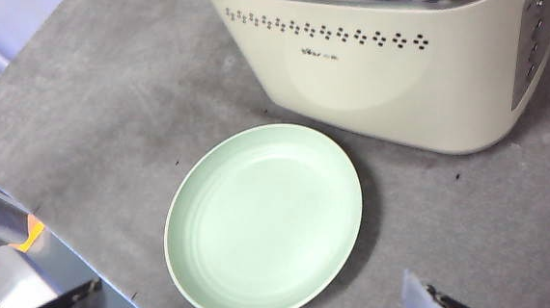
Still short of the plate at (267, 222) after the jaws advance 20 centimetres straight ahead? yes
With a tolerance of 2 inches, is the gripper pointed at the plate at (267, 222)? no
